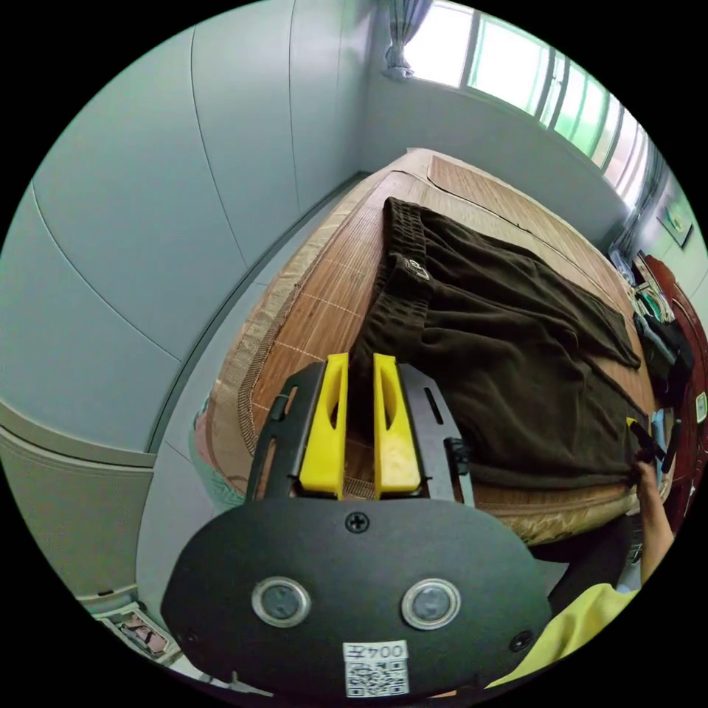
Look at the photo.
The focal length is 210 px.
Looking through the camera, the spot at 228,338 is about 81.0 cm away.
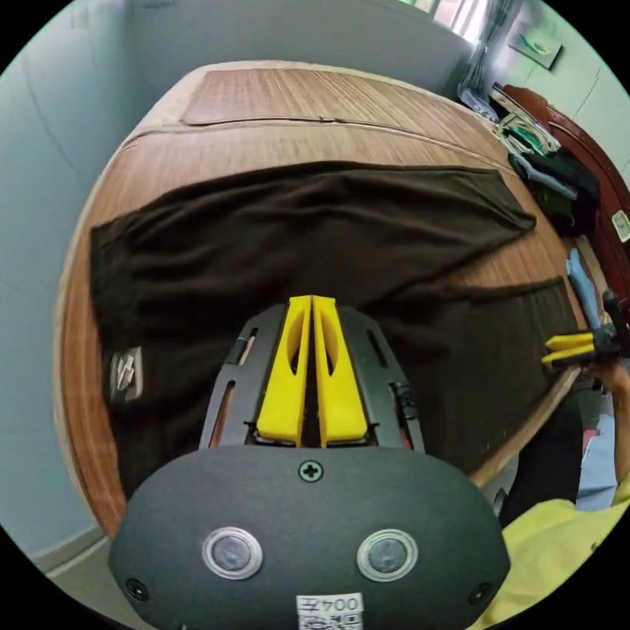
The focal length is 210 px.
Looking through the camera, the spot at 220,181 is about 24.6 cm away.
